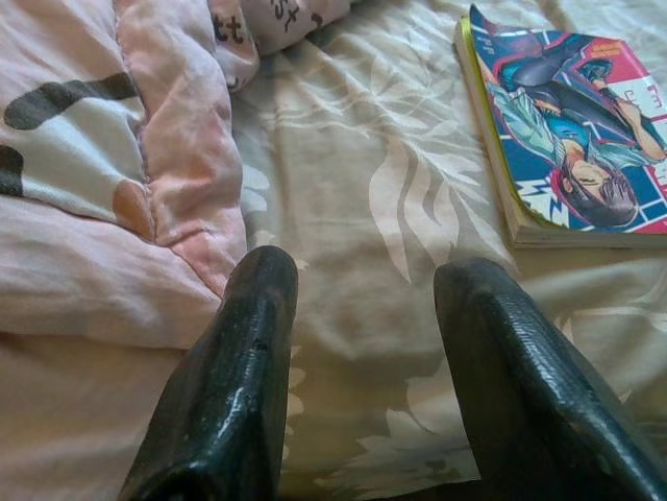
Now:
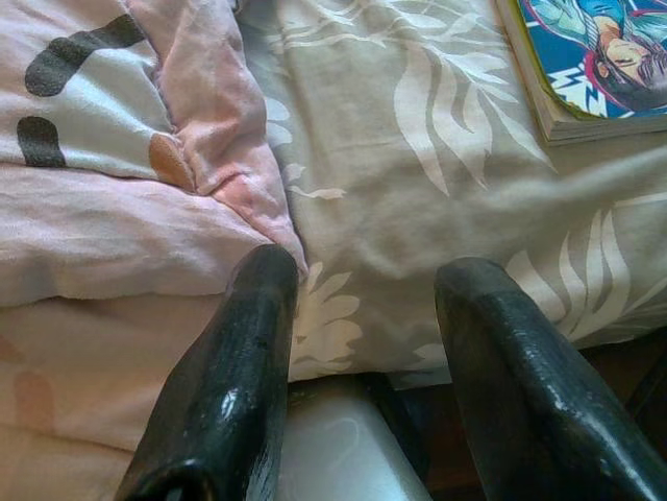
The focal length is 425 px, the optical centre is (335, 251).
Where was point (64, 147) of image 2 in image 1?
[25, 178]
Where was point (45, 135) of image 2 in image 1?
[10, 163]
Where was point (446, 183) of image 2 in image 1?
[409, 270]
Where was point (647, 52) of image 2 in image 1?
[609, 176]
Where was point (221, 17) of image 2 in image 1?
[214, 88]
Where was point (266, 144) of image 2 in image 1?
[237, 208]
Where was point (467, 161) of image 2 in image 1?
[432, 251]
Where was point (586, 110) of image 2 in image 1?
[549, 218]
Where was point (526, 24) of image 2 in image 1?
[500, 136]
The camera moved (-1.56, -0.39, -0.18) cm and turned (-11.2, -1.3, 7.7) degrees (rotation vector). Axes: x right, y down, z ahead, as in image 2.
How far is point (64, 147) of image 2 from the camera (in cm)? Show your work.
Same point in image 1: (25, 178)
Lens distortion: small
Corrected for the turn = (25, 178) rotated by (11.2, 1.3, -7.7) degrees = (14, 135)
Shift in x = 14 - 64 = -50 px
Pixels from centre = 14 - 335 = -321 px
Depth = (focal length · move right - pixels from centre · move ahead) / shift = (425 · (-1.56) - (-321) · (-0.18)) / (-50) = (-663 - 57.78) / (-50) = -720.78 / (-50) = 14.4 cm
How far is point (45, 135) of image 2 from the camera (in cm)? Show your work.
Same point in image 1: (10, 163)
Lens distortion: small
Corrected for the turn = (10, 163) rotated by (11.2, 1.3, -7.7) degrees = (-6, 121)
Shift in x = -6 - 45 = -51 px
Pixels from centre = -6 - 335 = -341 px
Depth = (focal length · move right - pixels from centre · move ahead) / shift = (425 · (-1.56) - (-341) · (-0.18)) / (-51) = (-663 - 61.38) / (-51) = -724.38 / (-51) = 14.2 cm
